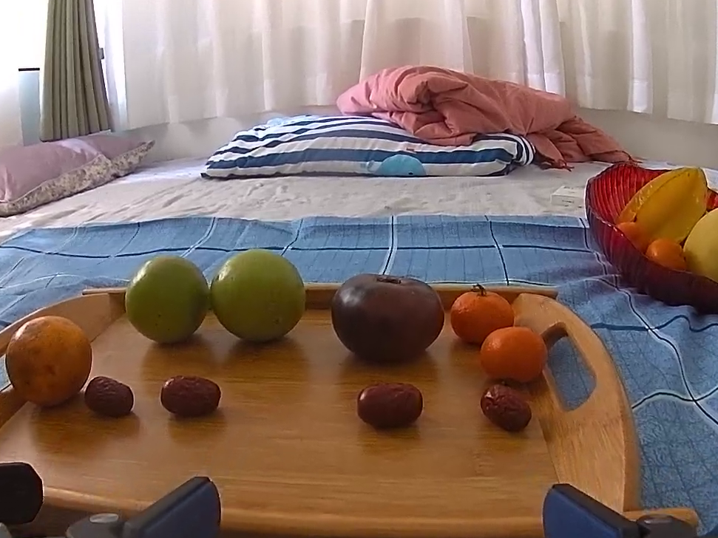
check: width of the dark purple fruit near (x=387, y=319) < 40 mm? Yes or no?
Answer:
No.
Is the pink quilt near (x=441, y=106) farther from the camera than the dark purple fruit near (x=387, y=319), or is it the other way around?
Answer:
The pink quilt.
